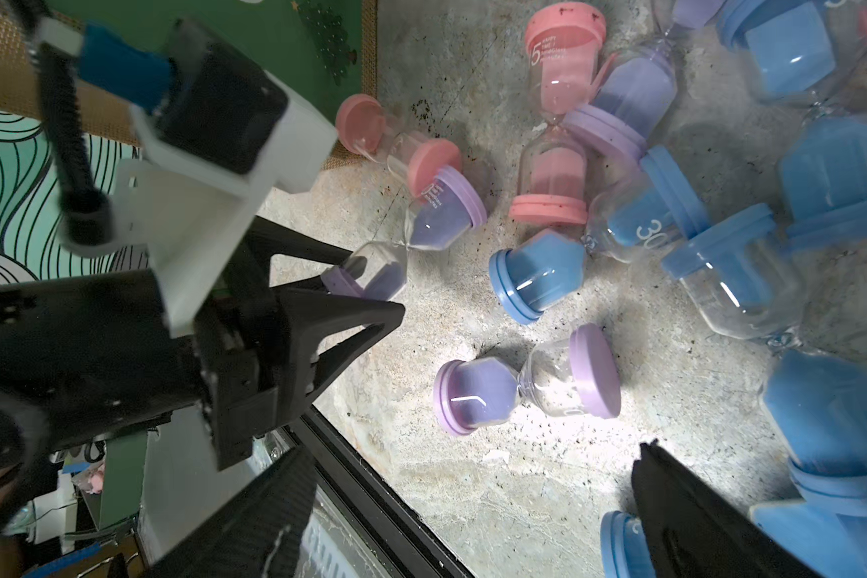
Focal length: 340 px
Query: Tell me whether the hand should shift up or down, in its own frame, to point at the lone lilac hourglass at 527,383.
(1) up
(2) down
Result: (2) down
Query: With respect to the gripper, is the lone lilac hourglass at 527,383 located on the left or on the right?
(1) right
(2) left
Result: (1) right
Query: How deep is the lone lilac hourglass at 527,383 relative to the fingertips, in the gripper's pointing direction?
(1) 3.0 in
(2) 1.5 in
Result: (1) 3.0 in
